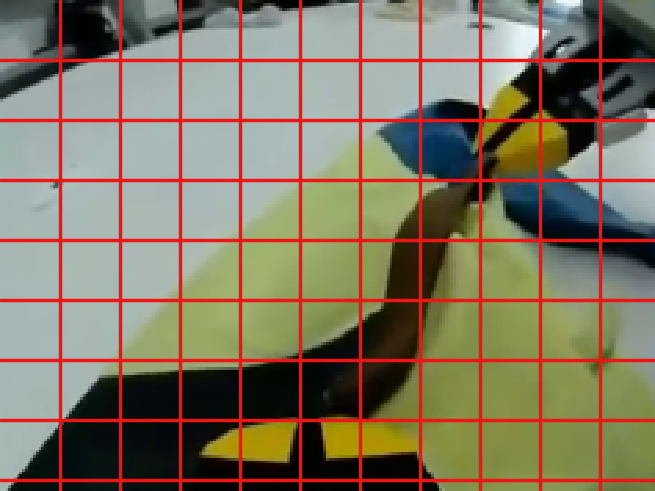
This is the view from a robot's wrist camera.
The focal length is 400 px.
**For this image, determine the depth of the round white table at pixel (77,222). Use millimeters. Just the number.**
234

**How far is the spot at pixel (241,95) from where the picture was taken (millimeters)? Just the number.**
428

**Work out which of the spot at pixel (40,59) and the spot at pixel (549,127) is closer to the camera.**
spot at pixel (549,127)

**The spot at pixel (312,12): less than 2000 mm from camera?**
Yes.

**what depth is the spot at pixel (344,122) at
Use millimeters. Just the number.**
360

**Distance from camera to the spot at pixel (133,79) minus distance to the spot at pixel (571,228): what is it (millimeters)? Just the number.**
323

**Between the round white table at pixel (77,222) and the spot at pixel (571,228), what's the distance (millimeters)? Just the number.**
327

